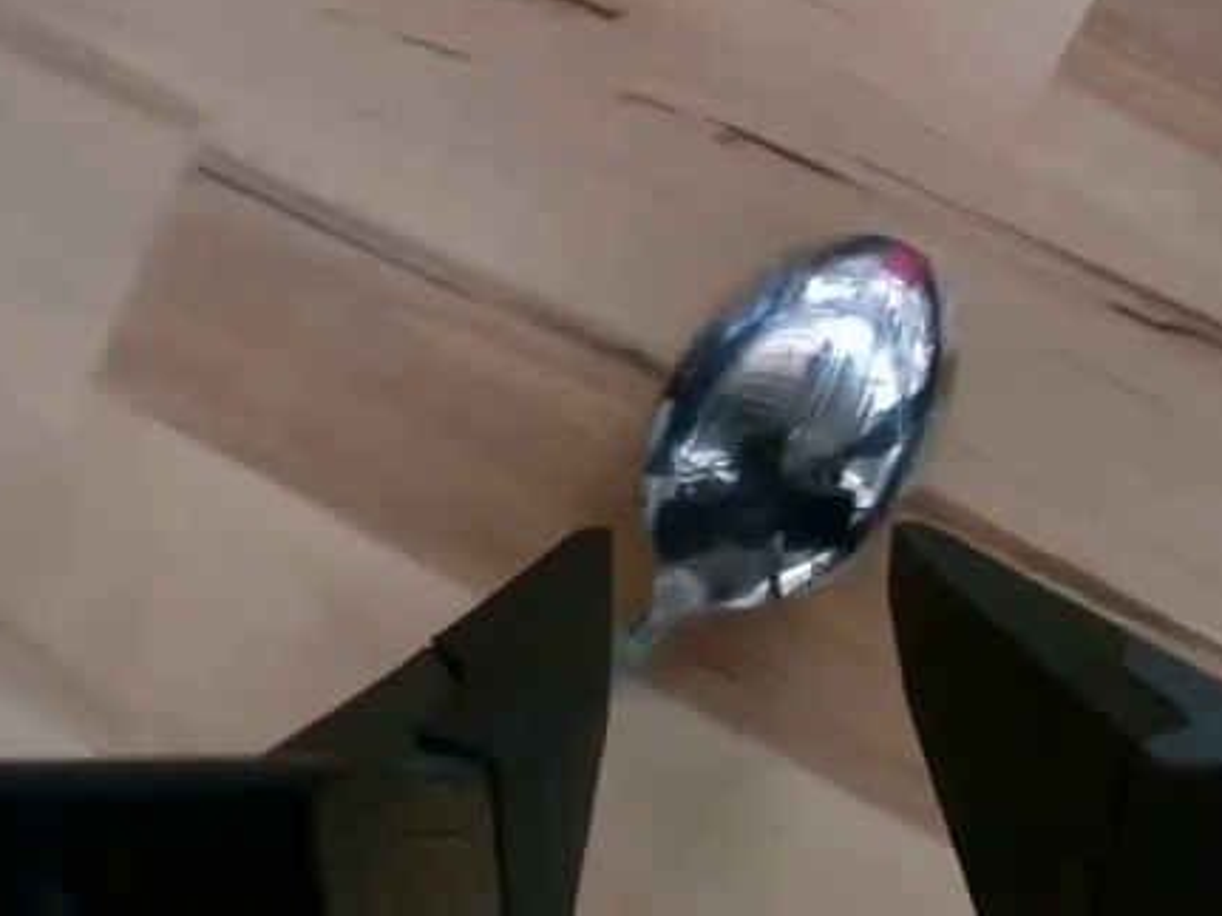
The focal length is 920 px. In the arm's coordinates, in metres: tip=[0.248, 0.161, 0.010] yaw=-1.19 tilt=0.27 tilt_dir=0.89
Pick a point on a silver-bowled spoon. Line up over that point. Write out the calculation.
Silver-bowled spoon: pixel (795, 421)
Where the gripper would land: (763, 526)
Gap right in the image ≈ 0.005 m
Gap up in the image ≈ 0.014 m
Image right, in the arm's axes = (cos(yaw), sin(yaw)) = (cos(-1.19), sin(-1.19)) = (0.372, -0.928)
Image up, in the arm's axes = (-sin(yaw), cos(yaw)) = (0.928, 0.372)
Move = gap right × image right + gap up × image up = 0.005 × (0.372, -0.928) + 0.014 × (0.928, 0.372) = (0.015, 0.001) m
New position = tip + move = (0.248, 0.161) + (0.015, 0.001) = (0.263, 0.162) m
Distance to move = √(0.015² + 0.001²) = 0.015 m
Lined up before moving (within 0.02 m)? 0.015 < 0.02, so yes
